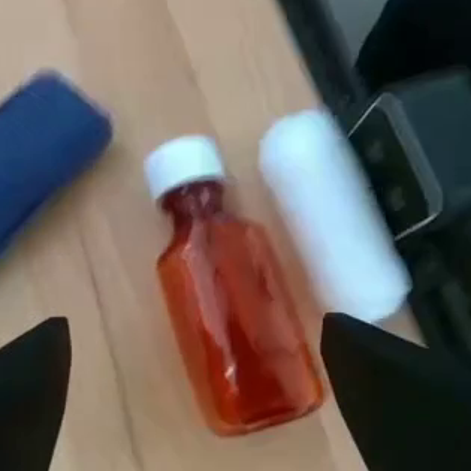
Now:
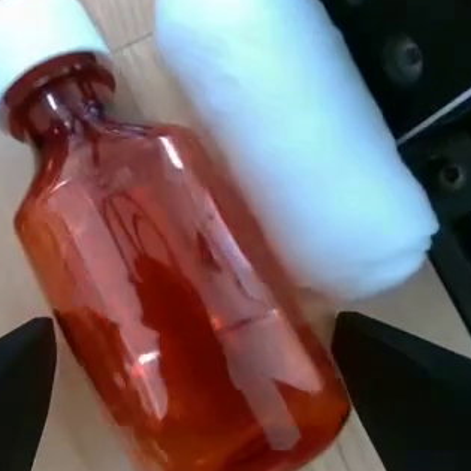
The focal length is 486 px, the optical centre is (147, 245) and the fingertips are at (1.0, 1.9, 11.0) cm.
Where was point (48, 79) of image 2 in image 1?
[188, 189]
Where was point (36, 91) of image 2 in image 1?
[180, 194]
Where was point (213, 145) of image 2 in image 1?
[282, 231]
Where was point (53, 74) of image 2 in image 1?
[191, 186]
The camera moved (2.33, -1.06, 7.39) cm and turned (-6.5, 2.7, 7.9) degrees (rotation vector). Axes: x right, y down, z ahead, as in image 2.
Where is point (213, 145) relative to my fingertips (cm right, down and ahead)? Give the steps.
Match in image 1: (282, 231)
Lens distortion: small
With the camera's turn undone = (282, 231) rotated by (6.5, -2.7, -7.9) degrees = (252, 159)
Shift in x = 252 - 213 = 39 px
Pixels from centre = 252 - 147 = 105 px
Depth = (focal length * move right - pixels from centre * move ahead) / shift = (486 * 2.33 - 105 * 7.39) / 39 = (1132.38 - 775.95) / 39 = 356.43 / 39 = 9.1 cm
Right of the camera = (x - centre x) * depth / focal length = (213 - 147) * 9.1 / 486 = 1.2 cm
Down from the camera = (y - centre y) * depth / focal length = (145 - 245) * 9.1 / 486 = -1.9 cm
From the fingertips = (right, down, depth) - fingertips = (1.2, -1.9, 9.1) - (1.0, 1.9, 11.0) = (0.2, -3.8, -1.9) cm
Between the fingers? no
